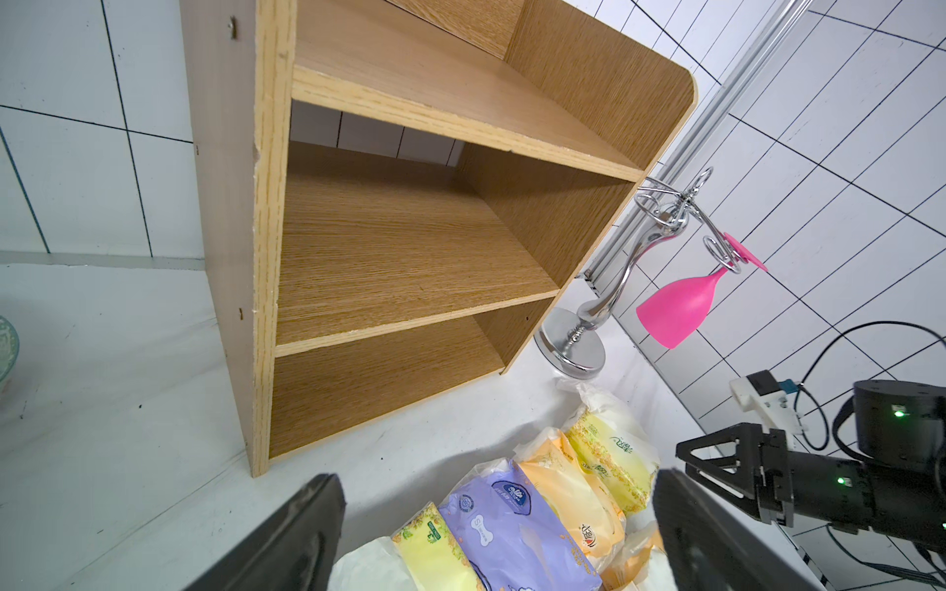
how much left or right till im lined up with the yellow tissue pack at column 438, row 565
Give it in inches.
left: 1.6in

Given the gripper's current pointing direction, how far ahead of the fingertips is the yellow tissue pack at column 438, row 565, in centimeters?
around 8.4cm

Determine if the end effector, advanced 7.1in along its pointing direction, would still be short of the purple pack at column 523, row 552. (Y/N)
N

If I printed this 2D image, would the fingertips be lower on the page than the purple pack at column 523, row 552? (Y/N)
N

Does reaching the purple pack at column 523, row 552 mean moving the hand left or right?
right

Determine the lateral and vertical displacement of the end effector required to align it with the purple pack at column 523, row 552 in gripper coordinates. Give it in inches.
right: 1.2in and down: 9.1in

